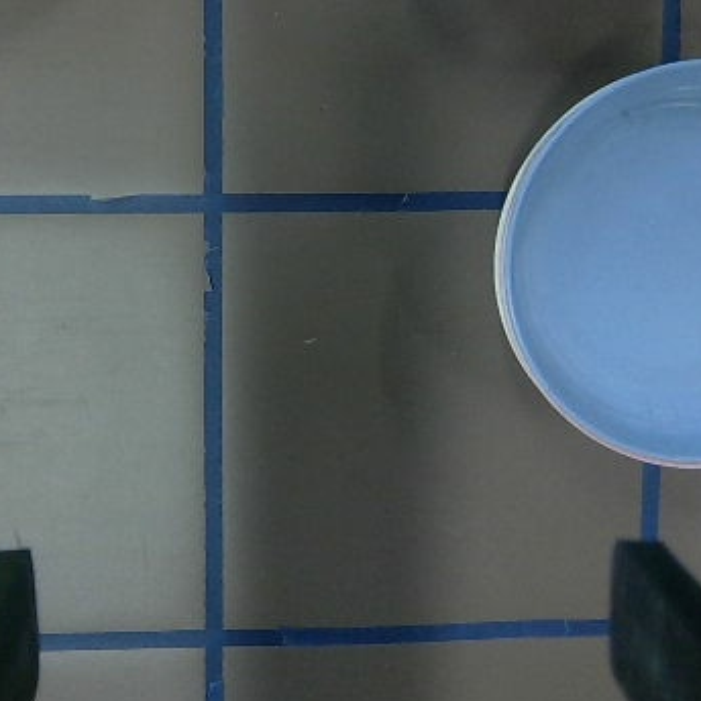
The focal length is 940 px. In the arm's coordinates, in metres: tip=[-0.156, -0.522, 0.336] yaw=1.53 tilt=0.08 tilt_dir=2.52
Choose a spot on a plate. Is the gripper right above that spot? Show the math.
Plate: at (693, 233)
Spot straight below the gripper: (244, 307)
Error right in the image ≈ 0.241 m
Error up in the image ≈ 0.034 m
Image right, in the arm's axes = (cos(yaw), sin(yaw)) = (cos(1.53), sin(1.53)) = (0.041, 0.999)
Image up, in the arm's axes = (-sin(yaw), cos(yaw)) = (-0.999, 0.041)
Move = error right × image right + error up × image up = 0.241 × (0.041, 0.999) + 0.034 × (-0.999, 0.041) = (-0.024, 0.242) m
Target = tip + move = (-0.156, -0.522) + (-0.024, 0.242) = (-0.180, -0.280) m
Length of the move = √((-0.024)² + 0.242²) = 0.243 m
Lined up (within 0.02 m)? 0.243 ≥ 0.02, so no
